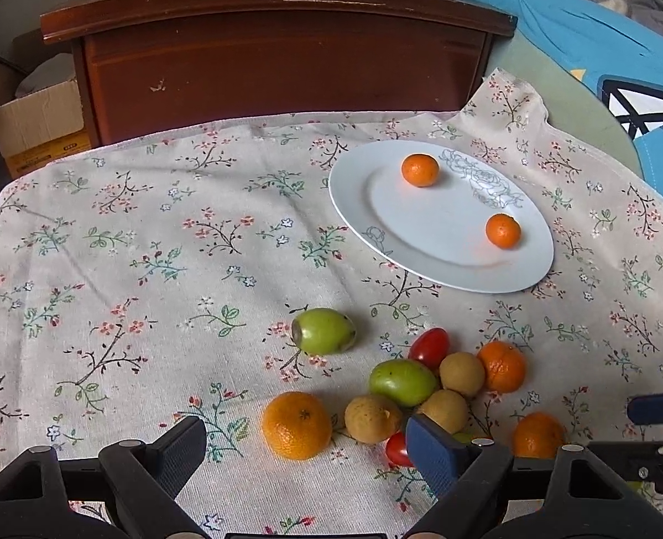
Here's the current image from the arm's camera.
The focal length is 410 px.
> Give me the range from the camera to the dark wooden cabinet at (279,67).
14.6 in.
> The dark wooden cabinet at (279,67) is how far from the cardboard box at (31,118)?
12.2 in.
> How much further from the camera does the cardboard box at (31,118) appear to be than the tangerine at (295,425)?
7.9 in.
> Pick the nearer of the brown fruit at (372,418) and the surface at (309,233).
The brown fruit at (372,418).
